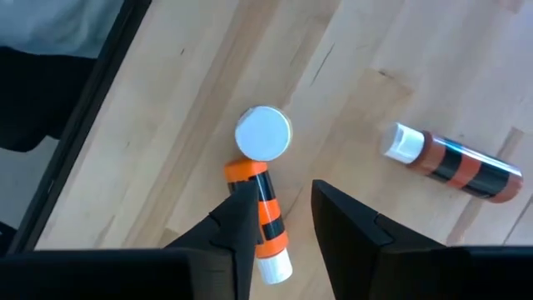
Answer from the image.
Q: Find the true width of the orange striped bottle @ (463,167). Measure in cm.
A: 3.0 centimeters or so.
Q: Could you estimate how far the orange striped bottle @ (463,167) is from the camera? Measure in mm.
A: Approximately 197 millimeters.
